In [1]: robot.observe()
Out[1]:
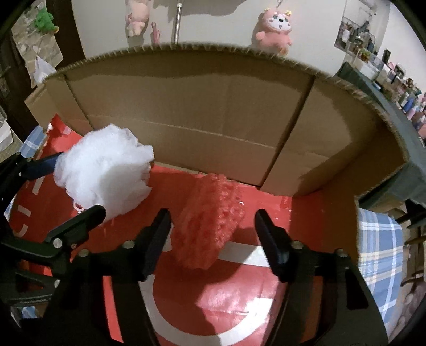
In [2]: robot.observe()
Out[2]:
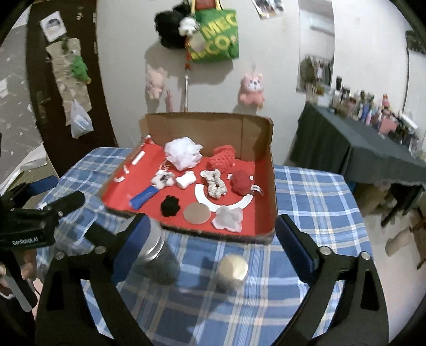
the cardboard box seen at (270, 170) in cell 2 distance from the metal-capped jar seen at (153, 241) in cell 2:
11 inches
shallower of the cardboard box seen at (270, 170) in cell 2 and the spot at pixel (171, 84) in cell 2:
the cardboard box seen at (270, 170) in cell 2
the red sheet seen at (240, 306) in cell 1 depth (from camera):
5 inches
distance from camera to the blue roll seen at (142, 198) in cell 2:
14 inches
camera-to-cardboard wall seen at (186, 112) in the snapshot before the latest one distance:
5 inches
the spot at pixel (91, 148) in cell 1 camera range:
5 inches
